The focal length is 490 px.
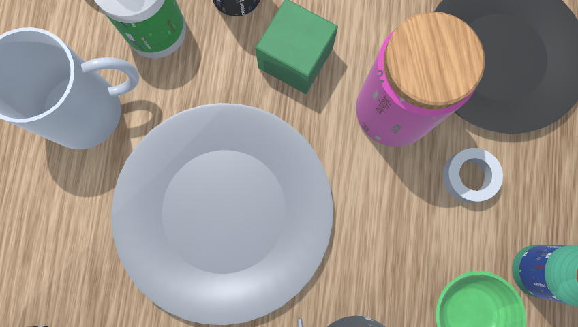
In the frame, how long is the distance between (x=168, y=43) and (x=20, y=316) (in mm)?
302

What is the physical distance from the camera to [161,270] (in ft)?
1.528

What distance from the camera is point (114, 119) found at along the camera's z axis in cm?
48.8

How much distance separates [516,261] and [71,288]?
43.3 cm

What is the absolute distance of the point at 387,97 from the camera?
37.9 cm

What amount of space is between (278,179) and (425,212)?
0.495ft

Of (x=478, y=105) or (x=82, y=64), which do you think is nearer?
(x=82, y=64)

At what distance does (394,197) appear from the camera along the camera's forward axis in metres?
0.489

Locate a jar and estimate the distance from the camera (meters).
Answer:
(419, 78), 0.356 meters

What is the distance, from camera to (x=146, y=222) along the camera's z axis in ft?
1.557

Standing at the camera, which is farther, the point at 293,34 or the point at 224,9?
the point at 224,9

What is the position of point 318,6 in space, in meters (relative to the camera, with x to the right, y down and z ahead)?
(0.032, -0.169, 0.522)

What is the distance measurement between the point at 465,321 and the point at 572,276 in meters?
0.112

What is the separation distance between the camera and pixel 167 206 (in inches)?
18.99

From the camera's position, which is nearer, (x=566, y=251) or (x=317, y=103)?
(x=566, y=251)

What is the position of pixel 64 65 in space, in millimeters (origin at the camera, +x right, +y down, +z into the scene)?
(-219, -96, 473)

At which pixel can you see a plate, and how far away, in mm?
(521, 63), 508 mm

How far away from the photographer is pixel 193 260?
1.555 feet

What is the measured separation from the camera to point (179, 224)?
0.480 meters

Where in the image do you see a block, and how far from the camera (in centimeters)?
(296, 45), 45.4 centimeters
